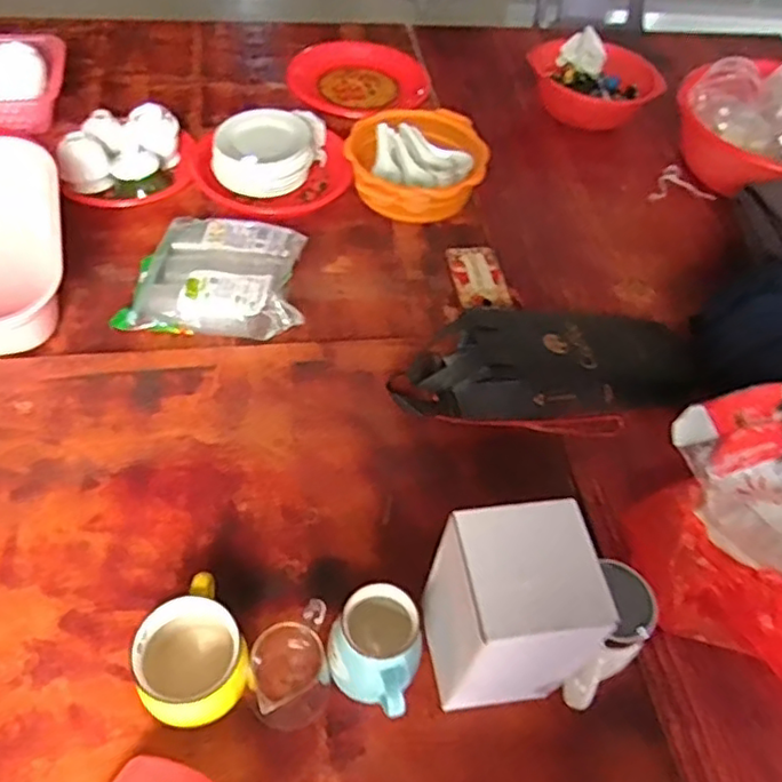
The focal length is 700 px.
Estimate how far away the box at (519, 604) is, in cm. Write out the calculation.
Endpoints: (519, 504), (519, 702)
Actual span ~ 17.2 cm
Apparent span = 702 - 504 = 198 px
Distance = focal length * actual span / apparent span = 700 * 17.2 / 198 = 60.8 cm
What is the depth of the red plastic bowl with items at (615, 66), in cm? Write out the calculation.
Endpoints: (527, 60), (666, 86)
Actual span ~ 25.6 cm
Apparent span = sqrt((666 - 527)**2 + (86 - 60)**2) = 141 px
Distance = focal length * actual span / apparent span = 700 * 25.6 / 141 = 127.1 cm
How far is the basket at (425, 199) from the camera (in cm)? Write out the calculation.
Endpoints: (344, 154), (490, 154)
Actual span ~ 22.8 cm
Apparent span = 490 - 344 = 146 px
Distance = focal length * actual span / apparent span = 700 * 22.8 / 146 = 109.3 cm
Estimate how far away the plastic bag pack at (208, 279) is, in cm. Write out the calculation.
Endpoints: (120, 310), (303, 324)
Actual span ~ 24.6 cm
Apparent span = sqrt((303 - 120)**2 + (324 - 310)**2) = 184 px
Distance = focal length * actual span / apparent span = 700 * 24.6 / 184 = 93.6 cm
